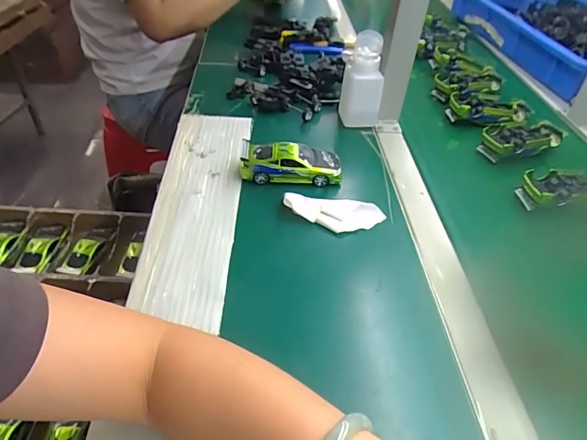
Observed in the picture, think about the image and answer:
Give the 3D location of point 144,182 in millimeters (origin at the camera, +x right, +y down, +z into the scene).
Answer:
(-377, -96, 1063)

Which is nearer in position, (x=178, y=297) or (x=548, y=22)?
(x=178, y=297)

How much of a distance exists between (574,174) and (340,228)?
1.076 feet

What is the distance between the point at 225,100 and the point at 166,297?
43.0 centimetres

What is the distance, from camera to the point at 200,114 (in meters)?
0.668

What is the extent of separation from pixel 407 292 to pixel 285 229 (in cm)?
15.8

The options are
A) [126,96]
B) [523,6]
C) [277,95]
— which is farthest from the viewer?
[523,6]

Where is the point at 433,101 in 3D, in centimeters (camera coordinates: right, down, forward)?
(25.7, -21.8, 76.8)

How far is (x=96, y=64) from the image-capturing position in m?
1.072

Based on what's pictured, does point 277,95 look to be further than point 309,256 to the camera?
Yes

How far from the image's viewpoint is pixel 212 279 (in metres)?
0.412

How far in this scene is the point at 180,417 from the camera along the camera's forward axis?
0.269 meters

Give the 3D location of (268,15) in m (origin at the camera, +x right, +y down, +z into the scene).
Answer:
(-0.061, -0.506, 1.040)

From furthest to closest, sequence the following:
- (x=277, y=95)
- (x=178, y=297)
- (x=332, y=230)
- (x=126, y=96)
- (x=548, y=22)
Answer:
1. (x=126, y=96)
2. (x=548, y=22)
3. (x=277, y=95)
4. (x=332, y=230)
5. (x=178, y=297)

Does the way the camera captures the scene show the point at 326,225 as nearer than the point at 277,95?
Yes

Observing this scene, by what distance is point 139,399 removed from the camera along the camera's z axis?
0.277 m

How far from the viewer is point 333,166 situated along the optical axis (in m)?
0.538

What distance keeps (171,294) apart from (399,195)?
1.024ft

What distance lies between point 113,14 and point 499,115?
32.58 inches

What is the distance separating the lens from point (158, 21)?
2.912ft

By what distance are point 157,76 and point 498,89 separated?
79.8cm

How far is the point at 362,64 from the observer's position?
61.1 centimetres

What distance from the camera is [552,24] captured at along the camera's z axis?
809 mm
